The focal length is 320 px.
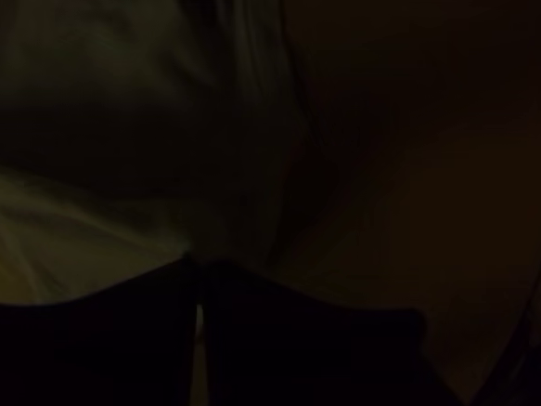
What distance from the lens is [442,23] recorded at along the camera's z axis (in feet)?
0.52

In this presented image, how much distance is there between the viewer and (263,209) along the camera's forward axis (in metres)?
0.16

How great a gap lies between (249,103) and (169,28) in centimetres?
5.4

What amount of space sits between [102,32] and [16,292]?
7.85 inches

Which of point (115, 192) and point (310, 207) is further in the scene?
point (310, 207)

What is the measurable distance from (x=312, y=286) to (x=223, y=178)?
4.12 inches

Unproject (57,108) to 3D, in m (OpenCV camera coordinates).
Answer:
(-0.113, -0.051, 0.138)

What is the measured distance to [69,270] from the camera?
0.17m

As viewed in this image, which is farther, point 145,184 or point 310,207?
point 310,207

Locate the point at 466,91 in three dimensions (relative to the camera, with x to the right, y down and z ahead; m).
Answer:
(0.136, -0.069, 0.175)

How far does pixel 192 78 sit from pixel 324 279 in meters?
0.15

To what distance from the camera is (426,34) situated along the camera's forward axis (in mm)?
162

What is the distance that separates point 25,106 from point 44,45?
3.7 centimetres

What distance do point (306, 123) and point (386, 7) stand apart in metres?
0.09

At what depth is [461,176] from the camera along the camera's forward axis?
0.635 ft

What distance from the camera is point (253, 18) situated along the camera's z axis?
0.433ft

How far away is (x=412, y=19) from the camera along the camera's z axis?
0.519ft

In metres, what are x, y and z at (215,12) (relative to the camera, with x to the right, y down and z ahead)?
(-0.022, -0.090, 0.130)

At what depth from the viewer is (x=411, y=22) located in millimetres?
159

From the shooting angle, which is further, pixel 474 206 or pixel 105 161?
pixel 474 206

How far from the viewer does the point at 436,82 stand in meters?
0.17
